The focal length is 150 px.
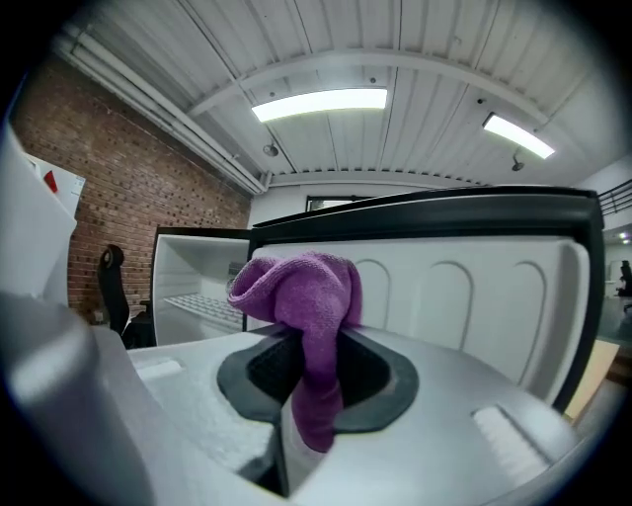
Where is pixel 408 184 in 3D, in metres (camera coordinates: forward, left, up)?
(2.141, -1.452, 1.097)

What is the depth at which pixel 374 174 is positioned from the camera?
88.06 inches

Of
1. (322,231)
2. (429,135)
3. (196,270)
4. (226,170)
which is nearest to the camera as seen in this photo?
(322,231)

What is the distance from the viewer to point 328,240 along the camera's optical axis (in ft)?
0.473

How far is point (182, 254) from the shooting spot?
1.293ft

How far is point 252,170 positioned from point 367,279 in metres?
2.827

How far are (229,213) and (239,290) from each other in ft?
8.564

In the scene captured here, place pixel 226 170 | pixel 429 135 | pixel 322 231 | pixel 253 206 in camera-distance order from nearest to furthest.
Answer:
pixel 322 231, pixel 429 135, pixel 226 170, pixel 253 206

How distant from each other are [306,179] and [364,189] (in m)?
1.036

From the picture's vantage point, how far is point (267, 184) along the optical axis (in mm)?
2452

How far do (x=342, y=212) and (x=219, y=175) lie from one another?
2581 mm

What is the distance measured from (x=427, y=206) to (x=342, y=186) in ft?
8.818

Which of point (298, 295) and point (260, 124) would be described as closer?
point (298, 295)

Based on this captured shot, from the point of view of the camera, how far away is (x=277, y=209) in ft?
8.688

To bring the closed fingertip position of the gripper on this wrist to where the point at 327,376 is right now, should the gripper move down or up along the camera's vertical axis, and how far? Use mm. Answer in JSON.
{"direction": "down", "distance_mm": 36}

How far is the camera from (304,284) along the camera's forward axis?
88 mm

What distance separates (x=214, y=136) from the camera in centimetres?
141.6

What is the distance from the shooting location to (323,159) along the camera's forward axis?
2104 millimetres

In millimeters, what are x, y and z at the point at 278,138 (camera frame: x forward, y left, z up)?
(1701, 562, 1511)

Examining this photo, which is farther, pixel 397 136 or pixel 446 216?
pixel 397 136

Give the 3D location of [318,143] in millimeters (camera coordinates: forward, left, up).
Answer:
(1773, 28, 1452)

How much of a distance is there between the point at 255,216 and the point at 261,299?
2.913 metres

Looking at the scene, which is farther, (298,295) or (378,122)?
(378,122)

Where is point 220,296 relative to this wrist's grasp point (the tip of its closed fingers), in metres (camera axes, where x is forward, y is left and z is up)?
(0.358, 0.352, -0.114)

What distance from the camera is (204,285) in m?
0.480

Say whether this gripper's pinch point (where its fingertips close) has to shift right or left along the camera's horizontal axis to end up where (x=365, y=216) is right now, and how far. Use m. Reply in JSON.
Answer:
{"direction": "right", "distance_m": 0.042}

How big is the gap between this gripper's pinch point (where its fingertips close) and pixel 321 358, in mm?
28
